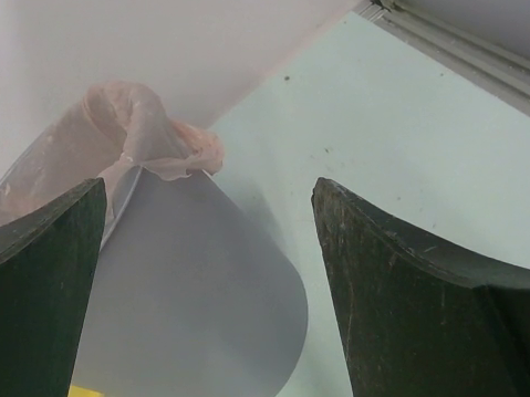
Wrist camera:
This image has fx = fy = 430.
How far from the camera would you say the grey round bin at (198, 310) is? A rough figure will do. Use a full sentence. Judging by eye, the grey round bin is 32 centimetres from the camera.
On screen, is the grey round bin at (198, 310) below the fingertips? Yes.
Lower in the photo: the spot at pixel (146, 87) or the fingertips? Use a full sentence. The fingertips are lower in the photo.
